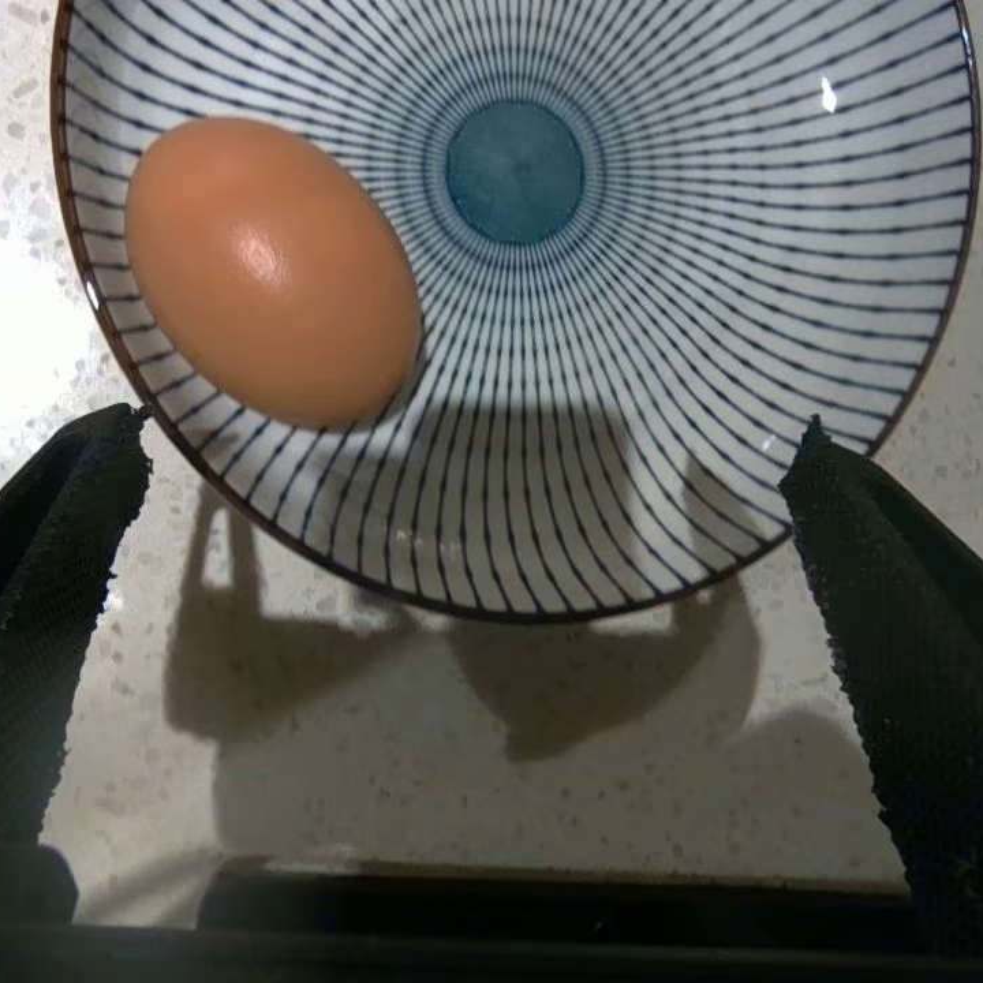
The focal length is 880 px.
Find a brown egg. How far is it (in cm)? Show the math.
Position in the image: (273, 275)
Opposite edges: (149, 148), (393, 392)
Apparent span = sqrt((393 - 149)^2 + (392 - 148)^2) = 345 px
Real span: about 5.7 cm
Depth = focal length * real span / apparent span = 880 * 5.7 / 345 = 14.5 cm
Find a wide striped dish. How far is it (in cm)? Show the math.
Position in the image: (668, 175)
Opposite edges: (97, 309), (949, 309)
Apparent span = 949 - 97 = 852 px
Real span: about 16.7 cm
Depth = focal length * real span / apparent span = 880 * 16.7 / 852 = 17.2 cm
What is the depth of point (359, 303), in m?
0.142
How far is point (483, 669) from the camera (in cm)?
20.2
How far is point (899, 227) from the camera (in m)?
0.180
